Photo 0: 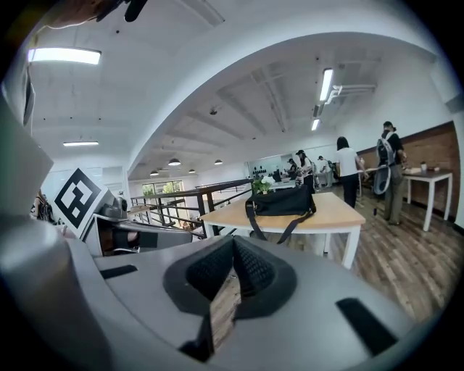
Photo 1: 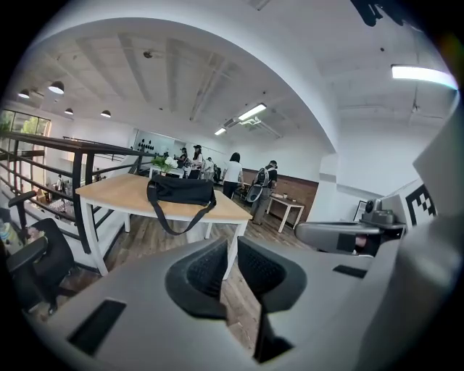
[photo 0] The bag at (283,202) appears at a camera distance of 0.72 m.
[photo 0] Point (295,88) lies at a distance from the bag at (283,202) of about 3.69 m.
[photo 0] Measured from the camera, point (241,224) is 0.73 m away.
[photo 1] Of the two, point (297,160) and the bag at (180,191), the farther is point (297,160).
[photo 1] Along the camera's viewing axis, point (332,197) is 1.90 m out.
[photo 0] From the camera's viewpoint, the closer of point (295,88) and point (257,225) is point (257,225).
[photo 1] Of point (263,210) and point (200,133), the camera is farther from point (200,133).
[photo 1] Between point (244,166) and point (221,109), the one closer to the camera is point (221,109).
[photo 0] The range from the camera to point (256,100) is 3.10 m.
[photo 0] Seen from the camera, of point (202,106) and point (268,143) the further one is point (268,143).
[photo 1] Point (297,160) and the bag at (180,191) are 3.30 m apart.
